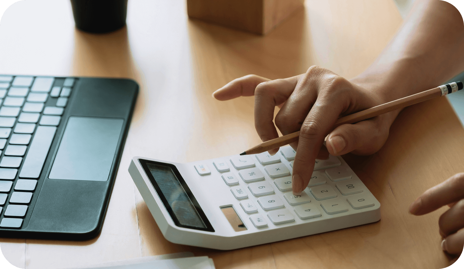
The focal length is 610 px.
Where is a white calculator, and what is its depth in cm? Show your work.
Pixel: (249, 200)
Endpoints: (142, 196), (379, 203)
Apparent size = sqrt((379 - 142)^2 + (203 - 196)^2) = 237 px
True size: about 17.6 cm
Depth = focal length * true size / apparent size = 610 * 17.6 / 237 = 45.3 cm
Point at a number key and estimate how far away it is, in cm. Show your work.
Pixel: (270, 202)
Endpoints: (258, 201), (283, 203)
Apparent size = sqrt((283 - 258)^2 + (203 - 201)^2) = 25 px
True size: about 1.9 cm
Depth = focal length * true size / apparent size = 610 * 1.9 / 25 = 46.4 cm
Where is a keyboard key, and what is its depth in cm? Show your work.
Pixel: (37, 152)
Endpoints: (27, 177), (48, 126)
Apparent size = sqrt((48 - 27)^2 + (177 - 126)^2) = 55 px
True size: about 4.6 cm
Depth = focal length * true size / apparent size = 610 * 4.6 / 55 = 51.0 cm
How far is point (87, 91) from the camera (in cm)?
58.2
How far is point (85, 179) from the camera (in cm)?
48.0
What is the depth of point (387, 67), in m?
0.549
